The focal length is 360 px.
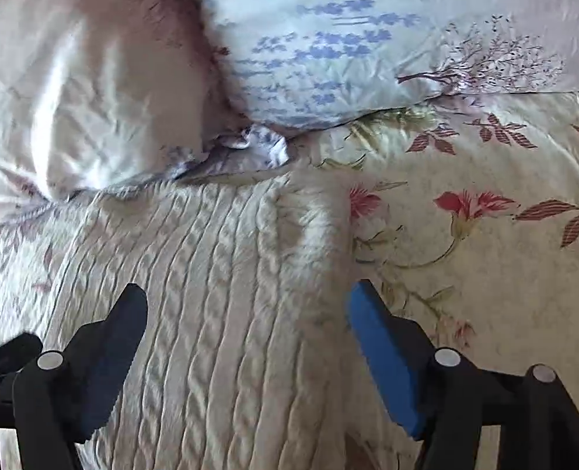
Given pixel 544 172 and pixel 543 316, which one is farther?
pixel 544 172

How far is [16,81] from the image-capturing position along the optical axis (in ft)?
0.73

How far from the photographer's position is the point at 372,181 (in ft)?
0.79

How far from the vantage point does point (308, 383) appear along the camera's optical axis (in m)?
0.14

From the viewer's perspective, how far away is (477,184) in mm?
208

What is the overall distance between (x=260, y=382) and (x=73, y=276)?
6.48 inches

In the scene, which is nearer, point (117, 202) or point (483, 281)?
point (483, 281)

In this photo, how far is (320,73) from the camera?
25.3 cm

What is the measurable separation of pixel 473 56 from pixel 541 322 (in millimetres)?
189

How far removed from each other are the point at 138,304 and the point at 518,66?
30.1cm

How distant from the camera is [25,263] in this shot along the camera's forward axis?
1.113ft

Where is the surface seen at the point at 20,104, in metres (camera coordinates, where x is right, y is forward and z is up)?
(-0.242, 0.242, 0.114)

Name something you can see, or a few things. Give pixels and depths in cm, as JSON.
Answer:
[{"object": "bedspread", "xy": [540, 224], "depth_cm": 17.9}, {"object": "sweater", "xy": [213, 318], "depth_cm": 17.2}]

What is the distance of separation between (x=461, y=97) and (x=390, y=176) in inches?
3.75

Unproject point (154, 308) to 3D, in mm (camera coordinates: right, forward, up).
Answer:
(-74, 189, -43)

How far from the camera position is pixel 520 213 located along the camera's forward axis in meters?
0.19

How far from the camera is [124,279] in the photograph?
0.21 meters

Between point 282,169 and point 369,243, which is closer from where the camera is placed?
point 369,243
